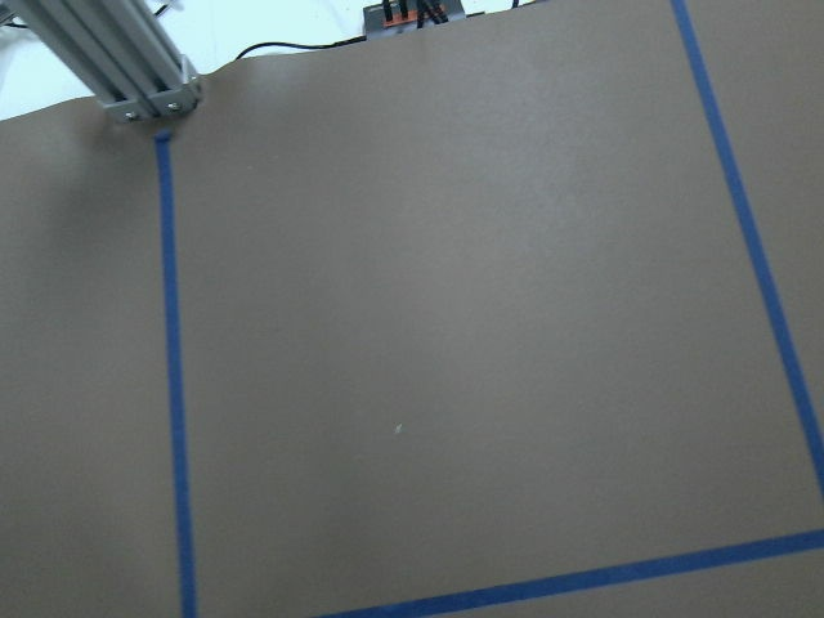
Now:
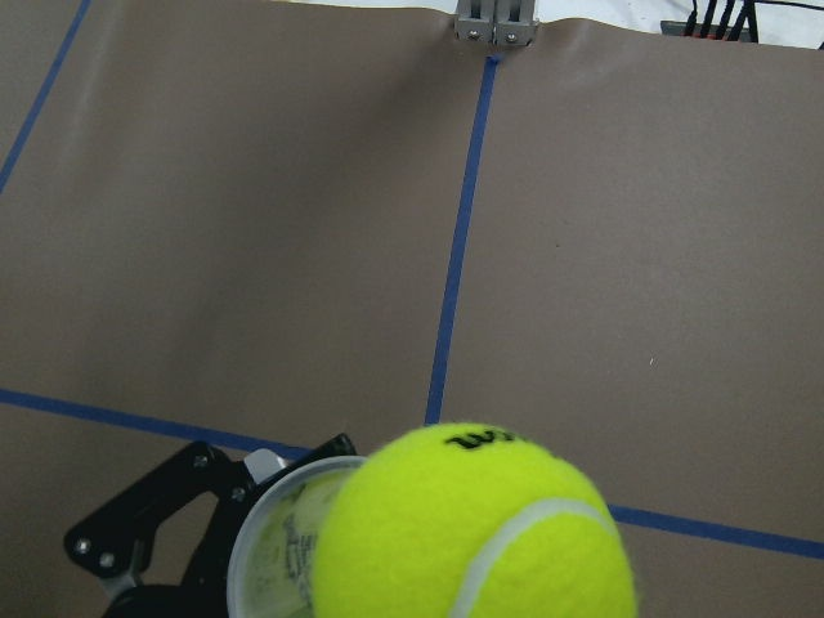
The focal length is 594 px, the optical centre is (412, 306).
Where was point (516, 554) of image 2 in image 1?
out of view
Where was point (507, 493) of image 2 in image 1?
out of view
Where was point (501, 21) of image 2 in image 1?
[151, 95]
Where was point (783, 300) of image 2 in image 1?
[522, 313]
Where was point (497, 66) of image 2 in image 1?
[169, 142]
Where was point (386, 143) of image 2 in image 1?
[72, 269]
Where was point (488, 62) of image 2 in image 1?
[157, 142]
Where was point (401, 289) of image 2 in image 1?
[125, 435]
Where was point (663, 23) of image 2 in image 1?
[365, 10]
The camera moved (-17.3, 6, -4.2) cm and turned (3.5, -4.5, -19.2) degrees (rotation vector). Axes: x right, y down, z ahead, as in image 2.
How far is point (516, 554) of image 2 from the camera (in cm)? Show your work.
Match in image 1: out of view, so can't triangulate
Depth ≈ 10.4 cm
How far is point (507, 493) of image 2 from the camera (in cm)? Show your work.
Match in image 1: out of view, so can't triangulate
Depth ≈ 11.2 cm
